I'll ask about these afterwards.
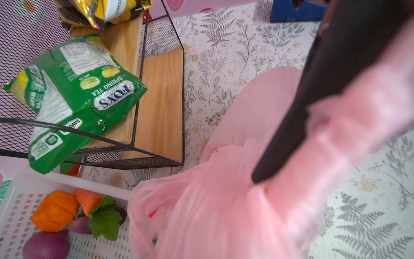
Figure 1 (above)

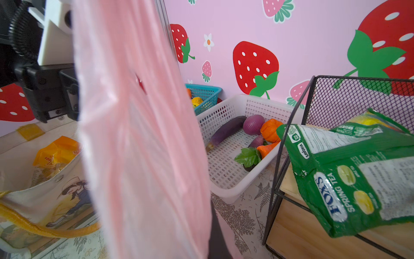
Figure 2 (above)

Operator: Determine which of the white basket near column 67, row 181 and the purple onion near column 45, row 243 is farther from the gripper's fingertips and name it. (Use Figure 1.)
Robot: the purple onion
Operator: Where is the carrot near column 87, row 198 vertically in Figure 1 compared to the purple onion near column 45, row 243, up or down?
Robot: up
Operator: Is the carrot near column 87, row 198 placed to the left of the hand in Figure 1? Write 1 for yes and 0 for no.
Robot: 1
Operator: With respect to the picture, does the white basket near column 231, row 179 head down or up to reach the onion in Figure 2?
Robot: up
